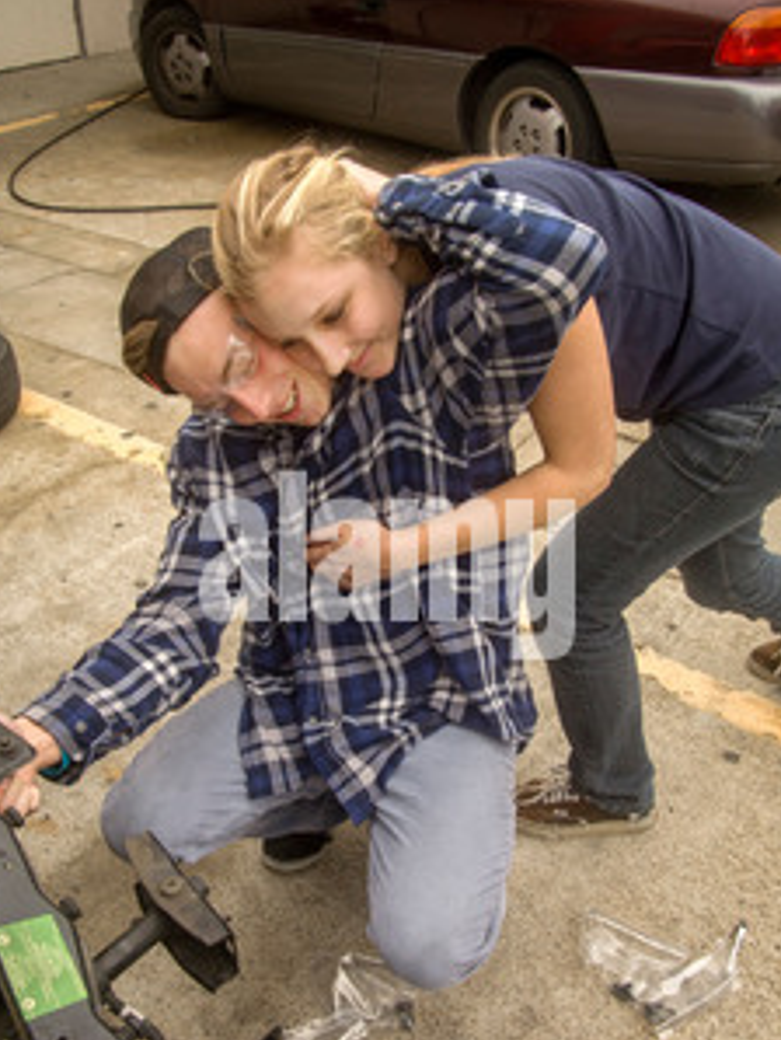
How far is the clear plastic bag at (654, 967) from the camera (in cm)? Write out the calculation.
Endpoints: (580, 944), (744, 944)
True span ≈ 27.7 cm
Span in the image = 744 − 580 = 164 px
Focal length ≈ 1090 px
Distance = focal length × true span ÷ span in the image = 1090 × 27.7 ÷ 164 = 184.1 cm
